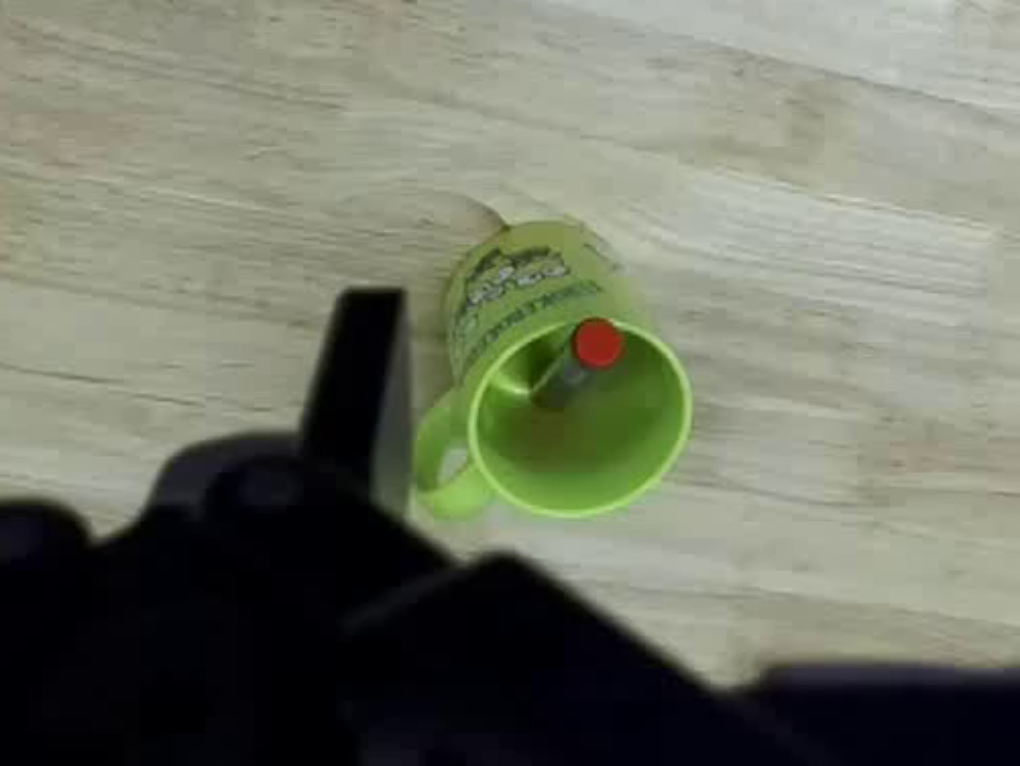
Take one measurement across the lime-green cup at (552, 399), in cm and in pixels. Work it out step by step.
Physical span ≈ 12.0 cm
Edge pixels: (552, 223), (552, 516)
Span in the image = 516 - 223 = 293 px
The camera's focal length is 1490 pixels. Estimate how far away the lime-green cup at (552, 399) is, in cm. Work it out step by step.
Depth = focal length · physical span / span in the image = 1490 · 12.0 / 293 = 61.0 cm
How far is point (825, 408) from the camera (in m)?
0.687
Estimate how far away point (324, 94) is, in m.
0.596
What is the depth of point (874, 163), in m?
0.648
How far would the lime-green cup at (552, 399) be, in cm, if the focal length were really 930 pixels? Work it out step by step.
Depth = focal length · physical span / span in the image = 930 · 12.0 / 293 = 38.1 cm
